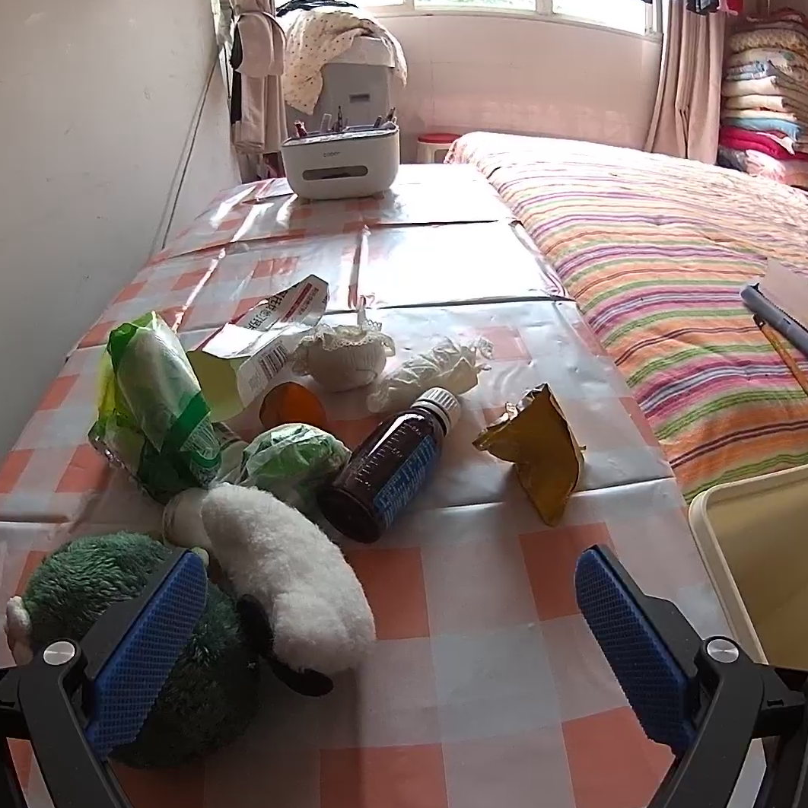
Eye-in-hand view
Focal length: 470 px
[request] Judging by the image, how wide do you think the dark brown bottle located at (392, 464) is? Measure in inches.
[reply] 1.6 in.
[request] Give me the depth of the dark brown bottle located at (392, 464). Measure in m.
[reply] 0.255 m.
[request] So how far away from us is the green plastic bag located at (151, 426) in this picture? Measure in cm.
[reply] 22.7 cm.
